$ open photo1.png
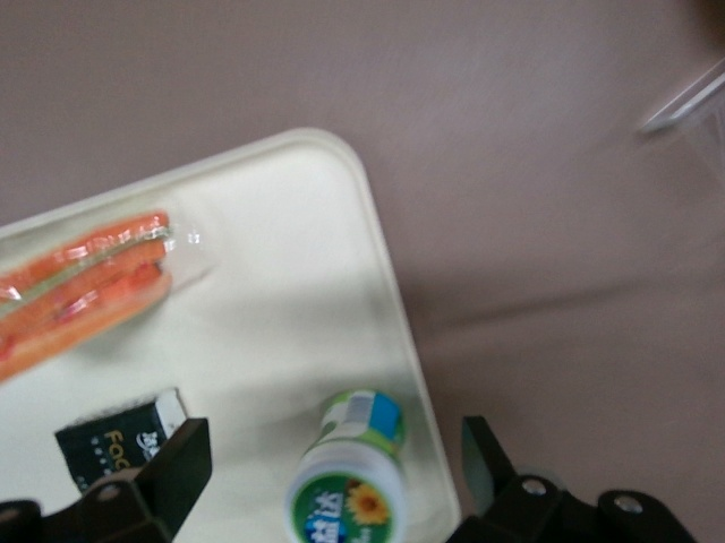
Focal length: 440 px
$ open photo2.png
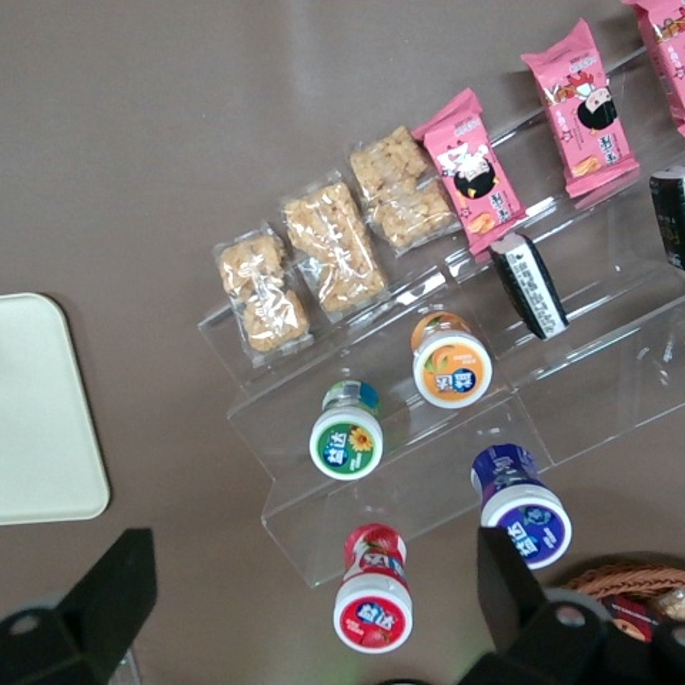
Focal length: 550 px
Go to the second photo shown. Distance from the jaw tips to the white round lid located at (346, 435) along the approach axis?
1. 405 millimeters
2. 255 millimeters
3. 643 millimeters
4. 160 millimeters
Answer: 2
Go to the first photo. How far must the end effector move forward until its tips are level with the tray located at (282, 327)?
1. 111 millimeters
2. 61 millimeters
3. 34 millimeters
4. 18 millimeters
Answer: 1
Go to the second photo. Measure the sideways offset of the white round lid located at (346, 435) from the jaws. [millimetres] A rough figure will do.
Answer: Right by 1 millimeter.
